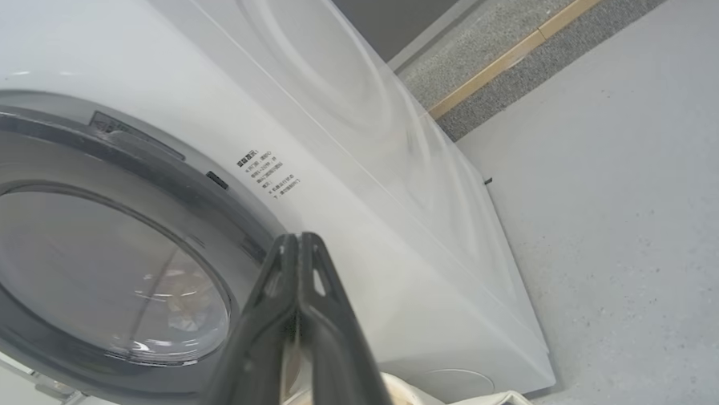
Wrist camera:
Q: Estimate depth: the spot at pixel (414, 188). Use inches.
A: The camera is 18.3 in from the spot at pixel (414, 188).
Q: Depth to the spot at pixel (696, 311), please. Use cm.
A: It's 51.3 cm away.
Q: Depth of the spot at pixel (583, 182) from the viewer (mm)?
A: Roughly 728 mm.
